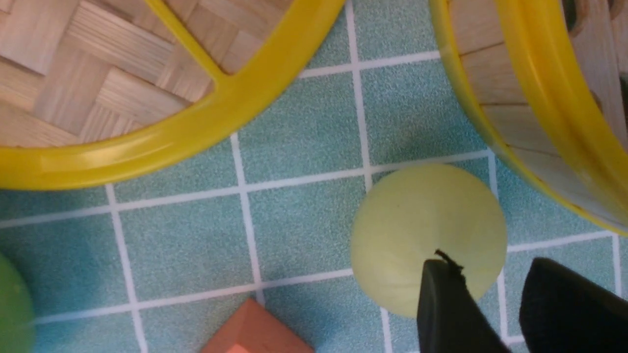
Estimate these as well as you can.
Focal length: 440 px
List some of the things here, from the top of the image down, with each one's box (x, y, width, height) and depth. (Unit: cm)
- yellow woven basket: [431, 0, 197, 234], 11.4 cm
- yellow woven basket: [0, 0, 343, 190], 14.7 cm
- green round object: [351, 164, 156, 153], 14.1 cm
- green round object: [0, 255, 35, 98], 13.9 cm

